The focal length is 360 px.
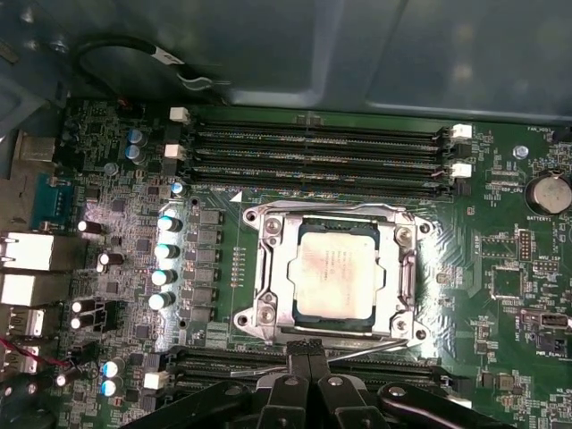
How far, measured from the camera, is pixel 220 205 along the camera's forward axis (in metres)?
0.20

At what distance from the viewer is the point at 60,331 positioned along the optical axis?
0.19 meters

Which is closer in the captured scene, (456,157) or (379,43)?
(379,43)

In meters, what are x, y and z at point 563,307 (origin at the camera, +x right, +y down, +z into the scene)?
(0.148, 0.047, 0.186)

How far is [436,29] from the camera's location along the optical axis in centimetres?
12.9

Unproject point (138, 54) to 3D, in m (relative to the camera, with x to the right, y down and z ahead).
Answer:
(-0.065, -0.073, 0.157)

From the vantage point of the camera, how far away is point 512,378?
18.1 centimetres

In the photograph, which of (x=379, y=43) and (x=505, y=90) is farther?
(x=505, y=90)

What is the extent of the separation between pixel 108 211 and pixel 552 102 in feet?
0.79

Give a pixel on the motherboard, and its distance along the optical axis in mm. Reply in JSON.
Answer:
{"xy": [501, 268], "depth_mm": 189}

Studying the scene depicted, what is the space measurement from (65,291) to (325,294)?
13.9cm

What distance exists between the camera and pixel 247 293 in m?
0.19

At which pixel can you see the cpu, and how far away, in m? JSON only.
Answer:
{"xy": [337, 272], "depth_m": 0.182}

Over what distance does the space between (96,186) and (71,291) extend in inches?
2.35

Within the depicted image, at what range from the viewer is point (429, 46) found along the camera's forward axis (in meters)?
0.14

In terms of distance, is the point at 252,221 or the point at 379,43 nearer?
the point at 379,43

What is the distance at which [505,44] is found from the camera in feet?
0.44

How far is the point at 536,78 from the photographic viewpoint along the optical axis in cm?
15.6

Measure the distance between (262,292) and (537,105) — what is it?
6.74 inches
